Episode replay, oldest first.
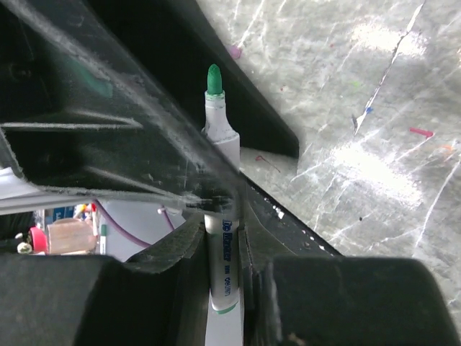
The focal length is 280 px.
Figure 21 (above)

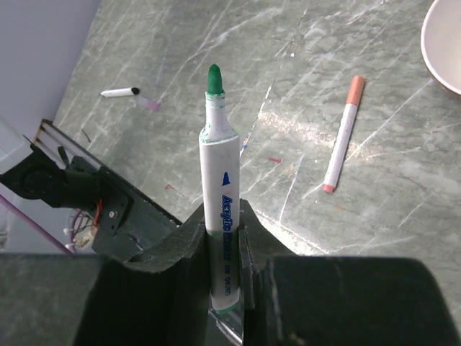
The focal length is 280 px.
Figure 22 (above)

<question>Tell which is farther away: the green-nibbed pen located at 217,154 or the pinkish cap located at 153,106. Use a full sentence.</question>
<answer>Comparing how far the green-nibbed pen located at 217,154 and the pinkish cap located at 153,106 are from the camera, the farther is the pinkish cap.</answer>
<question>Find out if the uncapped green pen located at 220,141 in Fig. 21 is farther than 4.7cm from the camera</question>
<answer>Yes.</answer>
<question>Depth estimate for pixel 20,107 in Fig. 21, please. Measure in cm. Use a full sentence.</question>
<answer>The z-distance from the camera to pixel 20,107 in Fig. 21 is 8.8cm.</answer>
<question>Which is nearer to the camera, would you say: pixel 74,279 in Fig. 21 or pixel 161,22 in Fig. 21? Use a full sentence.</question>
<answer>Of pixel 74,279 in Fig. 21 and pixel 161,22 in Fig. 21, the lower depth value goes to pixel 74,279 in Fig. 21.</answer>
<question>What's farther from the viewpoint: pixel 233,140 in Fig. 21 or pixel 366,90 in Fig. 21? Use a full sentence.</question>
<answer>Between pixel 233,140 in Fig. 21 and pixel 366,90 in Fig. 21, the object deeper in the scene is pixel 366,90 in Fig. 21.</answer>
